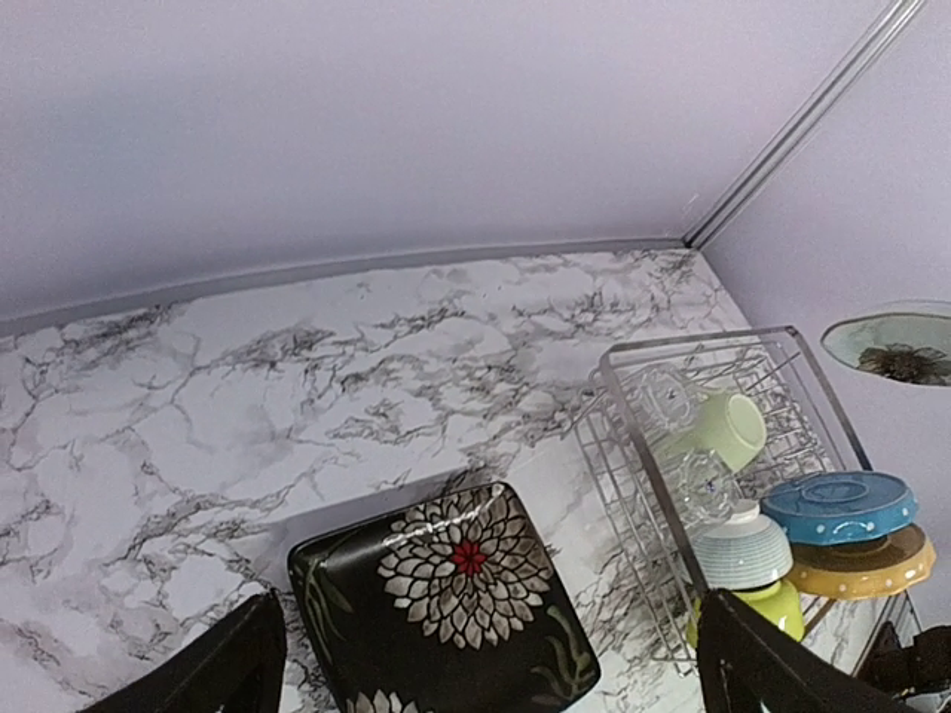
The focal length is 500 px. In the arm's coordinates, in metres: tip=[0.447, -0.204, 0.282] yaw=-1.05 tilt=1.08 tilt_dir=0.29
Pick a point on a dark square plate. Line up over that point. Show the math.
Dark square plate: at (434, 602)
Spot straight below the gripper: (337, 654)
Offset right in the picture: about 0.070 m
Offset up in the picture: about 0.045 m
Picture right, in the arm's axes = (cos(yaw), sin(yaw)) = (cos(-1.05), sin(-1.05)) = (0.498, -0.867)
Picture up, in the arm's axes = (-sin(yaw), cos(yaw)) = (0.867, 0.498)
Move = offset right * picture right + offset up * picture up = 0.070 * (0.498, -0.867) + 0.045 * (0.867, 0.498) = (0.074, -0.038) m
Goal = tip + move = (0.447, -0.204) + (0.074, -0.038) = (0.521, -0.242) m
Length of the move = sqrt(0.074^2 + (-0.038)^2) = 0.083 m
Lined up to begin with (within 0.02 m)? 0.083 >= 0.02, so no
